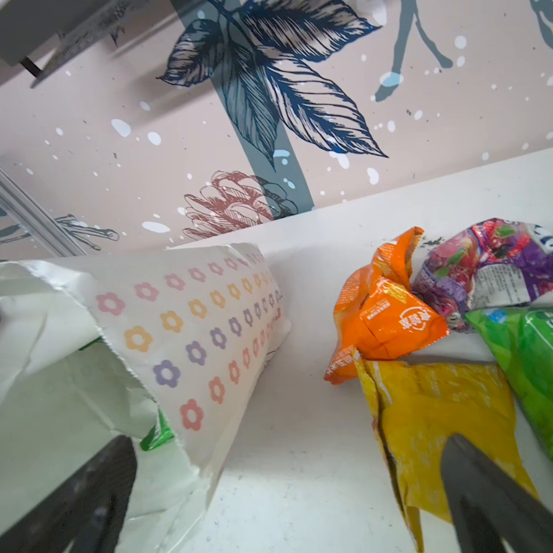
**Question:** My fingers vs the candy packet seen at 494,268: how far apart, left to right?
**Answer:** right by 165 millimeters

**Question:** What's the remaining forward stroke to the candy packet seen at 494,268?
**Answer:** 164 millimeters

